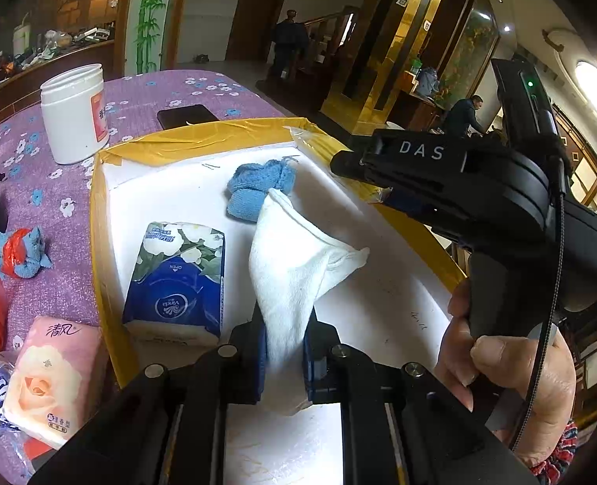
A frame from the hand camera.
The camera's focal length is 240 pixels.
**What's the depth to the yellow-rimmed box located at x=95, y=220 in centimeters? Reply in plain English.**
It's about 11.7 cm away.

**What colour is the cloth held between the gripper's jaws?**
White

**Check: the white cloth located at x=295, y=259 nearer than 4.9 cm to camera? Return a boolean.**
false

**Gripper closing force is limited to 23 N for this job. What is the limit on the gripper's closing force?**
23 N

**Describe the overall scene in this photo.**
A hand holds a black gripper device over a shallow box lined in white, with its jaws around a piece of cloth. The box sits on a patterned tablecloth among packs and a plastic jar, and people can be seen in the room behind.

**Report the depth value at the point at x=329, y=177. I need it in centimeters. Reply in plain English.**
26.9 cm.

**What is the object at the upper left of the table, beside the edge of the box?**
It is a plastic jar with a ridged lid.

